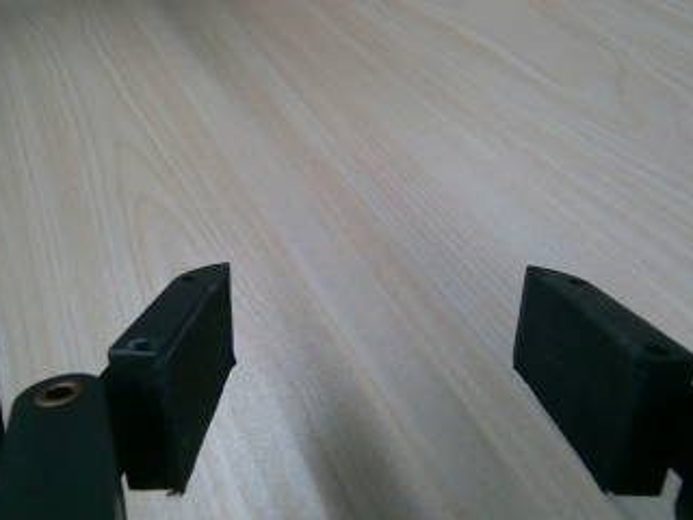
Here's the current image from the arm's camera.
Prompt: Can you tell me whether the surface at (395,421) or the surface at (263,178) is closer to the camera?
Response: the surface at (395,421)

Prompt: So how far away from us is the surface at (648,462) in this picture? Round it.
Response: 0.07 m

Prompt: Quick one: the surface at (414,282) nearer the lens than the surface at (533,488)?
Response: nope

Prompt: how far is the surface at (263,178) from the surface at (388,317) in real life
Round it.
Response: 0.08 m

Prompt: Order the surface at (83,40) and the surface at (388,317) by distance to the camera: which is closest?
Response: the surface at (388,317)

